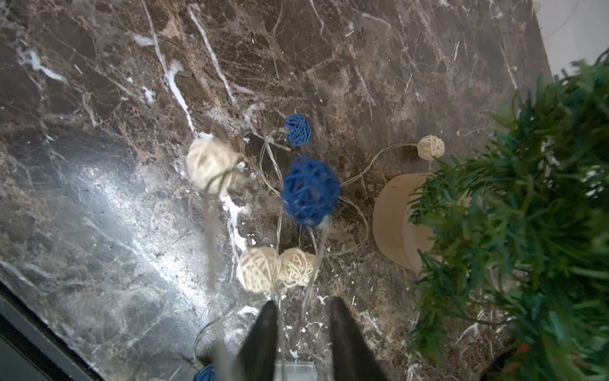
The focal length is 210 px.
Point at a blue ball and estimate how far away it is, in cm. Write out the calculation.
Location: (297, 126)
Edge pixels: (286, 135), (308, 124)
Apparent size = sqrt((308 - 286)^2 + (135 - 124)^2) = 25 px
Actual size ≈ 2.7 cm
Distance from the camera = focal length * actual size / apparent size = 210 * 2.7 / 25 = 22.7 cm
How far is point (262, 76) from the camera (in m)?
0.21
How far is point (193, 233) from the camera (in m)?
0.20
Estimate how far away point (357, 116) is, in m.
0.25
